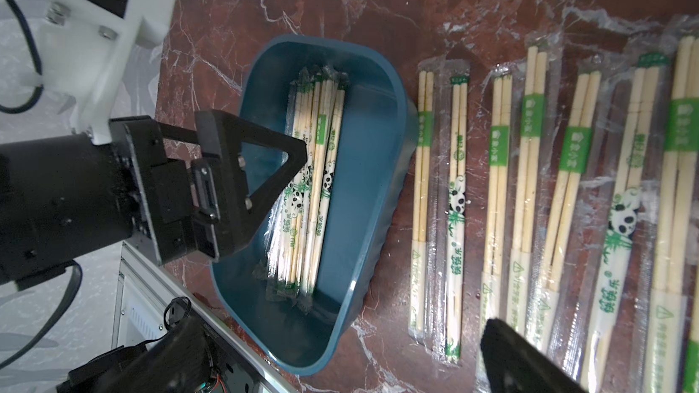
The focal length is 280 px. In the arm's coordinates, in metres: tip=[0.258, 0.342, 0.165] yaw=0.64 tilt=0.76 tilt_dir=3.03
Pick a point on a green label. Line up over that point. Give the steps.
Green label: pixel (578, 133)
Spot straight below the gripper: (453, 244)
Offset right in the picture ≈ 0.074 m
Offset up in the picture ≈ 0.073 m
Picture right, in the arm's axes = (cos(yaw), sin(yaw)) = (cos(0.64), sin(0.64)) = (0.802, 0.597)
Picture up, in the arm's axes = (-sin(yaw), cos(yaw)) = (-0.597, 0.802)
Move = offset right × picture right + offset up × picture up = 0.074 × (0.802, 0.597) + 0.073 × (-0.597, 0.802) = (0.016, 0.103) m
Goal = tip + move = (0.258, 0.342) + (0.016, 0.103) = (0.274, 0.445) m
Distance to move = √(0.016² + 0.103²) = 0.104 m
Lined up before moving (within 0.02 m)? 0.104 ≥ 0.02, so no
